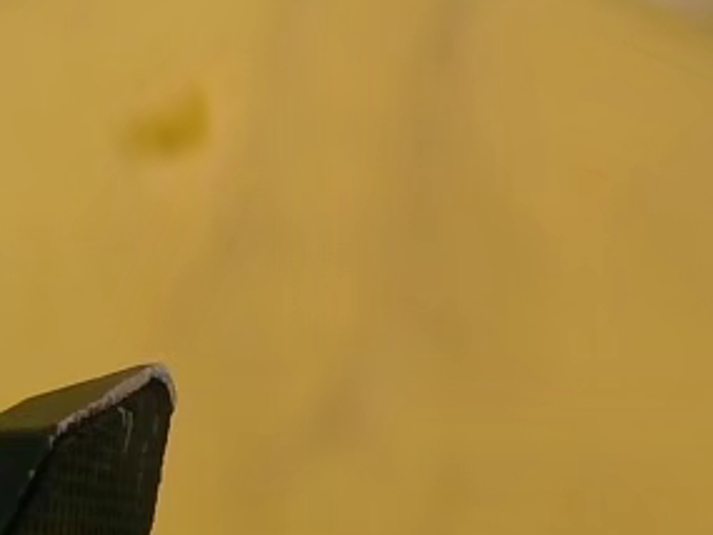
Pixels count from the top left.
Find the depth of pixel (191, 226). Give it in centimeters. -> It's 18.3 cm away.
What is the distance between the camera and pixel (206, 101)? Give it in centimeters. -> Pixel (206, 101) sits about 19.5 cm away.
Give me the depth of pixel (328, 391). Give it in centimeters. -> 16.5 cm or so.
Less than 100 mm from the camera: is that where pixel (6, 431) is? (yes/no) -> Yes
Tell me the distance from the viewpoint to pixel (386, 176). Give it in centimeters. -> That's 18.7 cm.
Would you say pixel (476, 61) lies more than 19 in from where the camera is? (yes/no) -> No
